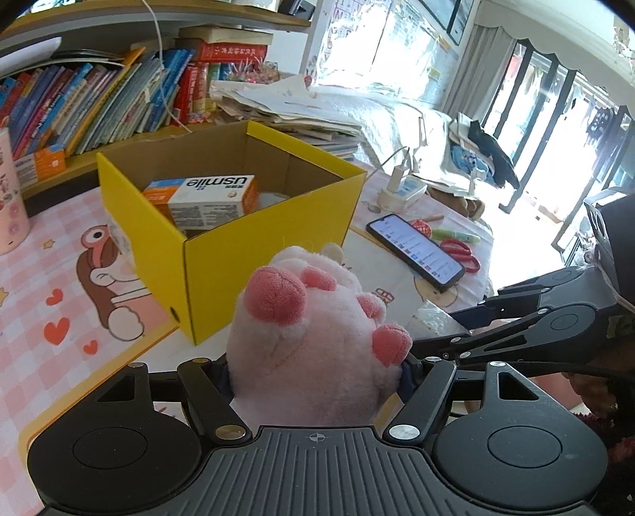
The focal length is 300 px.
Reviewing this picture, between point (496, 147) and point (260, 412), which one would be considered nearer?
point (260, 412)

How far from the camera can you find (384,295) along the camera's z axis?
364mm

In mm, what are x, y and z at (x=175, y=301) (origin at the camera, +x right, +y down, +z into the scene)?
(-120, 23, 228)

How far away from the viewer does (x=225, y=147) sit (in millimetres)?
399

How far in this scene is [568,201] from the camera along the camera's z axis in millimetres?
2917

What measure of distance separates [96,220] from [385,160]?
1278mm

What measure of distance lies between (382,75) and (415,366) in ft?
6.382

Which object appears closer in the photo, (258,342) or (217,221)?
(258,342)

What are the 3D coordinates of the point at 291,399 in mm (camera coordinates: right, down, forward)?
(-10, 45, 101)

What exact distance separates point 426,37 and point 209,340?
8.070ft

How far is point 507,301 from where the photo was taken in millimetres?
204

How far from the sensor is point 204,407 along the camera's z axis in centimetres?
6.9

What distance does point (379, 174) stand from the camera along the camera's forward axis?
0.690 m

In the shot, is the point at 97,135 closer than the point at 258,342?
No

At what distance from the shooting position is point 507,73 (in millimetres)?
2483

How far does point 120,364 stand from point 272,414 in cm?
19.5

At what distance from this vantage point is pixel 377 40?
49.34 inches

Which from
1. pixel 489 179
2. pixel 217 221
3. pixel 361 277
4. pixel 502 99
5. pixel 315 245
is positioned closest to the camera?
pixel 217 221

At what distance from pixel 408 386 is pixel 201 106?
2.361 feet

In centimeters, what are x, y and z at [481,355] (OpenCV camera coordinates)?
(8.9, 4.5, 14.1)

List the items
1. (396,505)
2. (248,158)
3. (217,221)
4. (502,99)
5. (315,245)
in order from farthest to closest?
(502,99) > (248,158) > (315,245) > (217,221) > (396,505)

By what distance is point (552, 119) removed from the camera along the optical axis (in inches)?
98.66

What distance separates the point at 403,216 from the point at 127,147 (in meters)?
0.471
